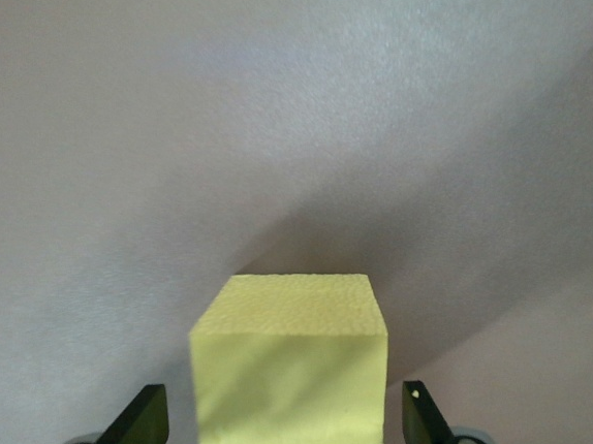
[request] Compute the x-y correction (end-effector frame, no approach) needed to point the gripper at the yellow cube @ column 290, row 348. Use inches.
[reply] 0.2 inches right, 1.4 inches up
